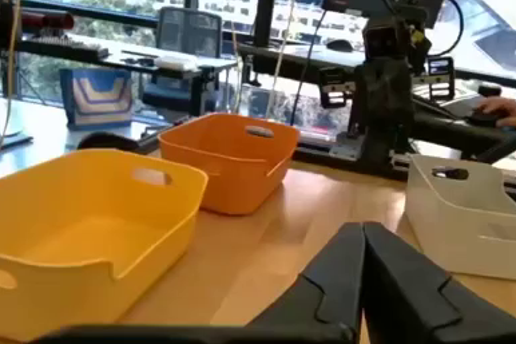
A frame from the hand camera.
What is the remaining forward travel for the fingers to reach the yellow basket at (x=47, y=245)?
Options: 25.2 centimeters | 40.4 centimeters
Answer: 25.2 centimeters
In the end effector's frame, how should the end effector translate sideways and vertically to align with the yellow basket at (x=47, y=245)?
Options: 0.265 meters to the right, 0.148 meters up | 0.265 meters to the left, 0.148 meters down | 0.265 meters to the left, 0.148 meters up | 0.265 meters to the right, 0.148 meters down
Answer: 0.265 meters to the left, 0.148 meters down
